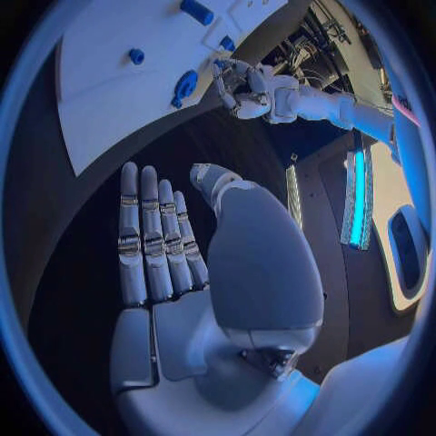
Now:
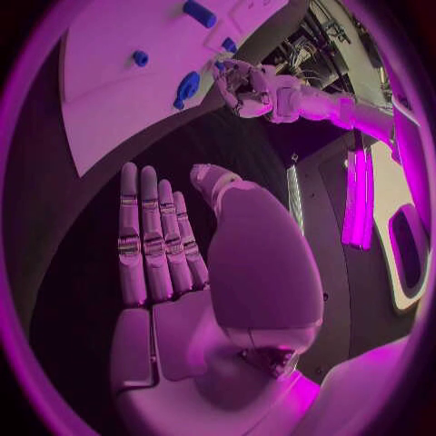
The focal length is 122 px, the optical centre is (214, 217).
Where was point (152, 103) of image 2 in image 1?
[149, 101]
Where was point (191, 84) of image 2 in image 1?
[189, 83]
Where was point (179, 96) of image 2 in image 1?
[177, 95]
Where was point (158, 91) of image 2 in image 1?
[155, 89]
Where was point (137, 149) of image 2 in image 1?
[135, 148]
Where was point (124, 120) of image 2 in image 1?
[121, 119]
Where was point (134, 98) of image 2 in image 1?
[131, 97]
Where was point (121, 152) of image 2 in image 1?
[118, 151]
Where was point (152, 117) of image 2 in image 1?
[149, 116]
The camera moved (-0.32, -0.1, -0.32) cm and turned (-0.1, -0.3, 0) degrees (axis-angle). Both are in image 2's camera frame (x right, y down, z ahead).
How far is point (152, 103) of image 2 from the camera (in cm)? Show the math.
Match in image 1: (149, 101)
Lens distortion: too large to triangulate
Depth by eye: about 16.7 cm
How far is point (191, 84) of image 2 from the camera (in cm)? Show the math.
Match in image 1: (189, 83)
Lens distortion: too large to triangulate
Depth by eye: about 19.9 cm
